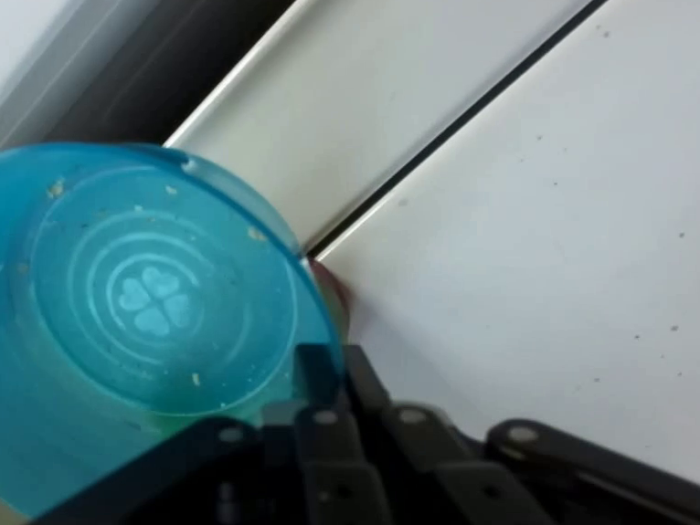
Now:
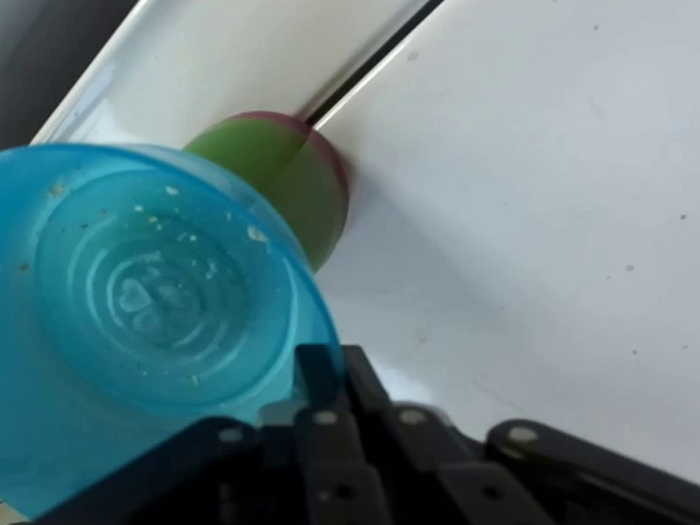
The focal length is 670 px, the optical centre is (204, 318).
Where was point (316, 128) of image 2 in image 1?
[318, 260]
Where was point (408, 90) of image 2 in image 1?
[400, 229]
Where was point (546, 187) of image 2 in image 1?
[522, 311]
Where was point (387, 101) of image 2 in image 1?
[382, 238]
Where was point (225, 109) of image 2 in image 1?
hidden
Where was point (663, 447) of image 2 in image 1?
out of view
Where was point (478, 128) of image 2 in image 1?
[461, 261]
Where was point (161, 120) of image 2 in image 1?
hidden
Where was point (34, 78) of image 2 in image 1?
hidden
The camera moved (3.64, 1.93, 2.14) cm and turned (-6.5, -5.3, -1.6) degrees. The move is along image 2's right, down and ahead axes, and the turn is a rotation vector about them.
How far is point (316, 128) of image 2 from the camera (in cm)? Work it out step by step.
Match in image 1: (318, 260)
Lens distortion: small
Without the rotation = (318, 260) rotated by (6.5, 5.3, 1.6) degrees = (388, 184)
Disparity in x = 388 - 316 = 72 px
Pixels from centre = 388 - 204 = 184 px
Depth = (focal length * move right - pixels from centre * move ahead) / disparity = (670 * 3.64 - 184 * 2.14) / 72 = (2438.8 - 393.76) / 72 = 2045.04 / 72 = 28.4 cm
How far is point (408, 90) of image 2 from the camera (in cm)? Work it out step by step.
Match in image 1: (400, 229)
Lens distortion: small
Without the rotation = (400, 229) rotated by (6.5, 5.3, 1.6) degrees = (478, 153)
Disparity in x = 478 - 408 = 70 px
Pixels from centre = 478 - 204 = 274 px
Depth = (focal length * move right - pixels from centre * move ahead) / disparity = (670 * 3.64 - 274 * 2.14) / 70 = (2438.8 - 586.36) / 70 = 1852.44 / 70 = 26.5 cm
